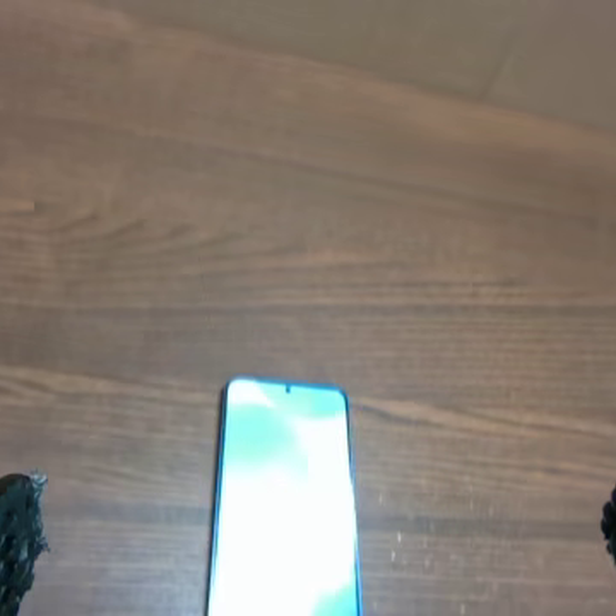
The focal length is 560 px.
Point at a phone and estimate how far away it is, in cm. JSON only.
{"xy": [283, 570], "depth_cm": 28.3}
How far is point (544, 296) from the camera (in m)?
0.455
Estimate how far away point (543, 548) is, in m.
0.332
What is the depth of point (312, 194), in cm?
44.4
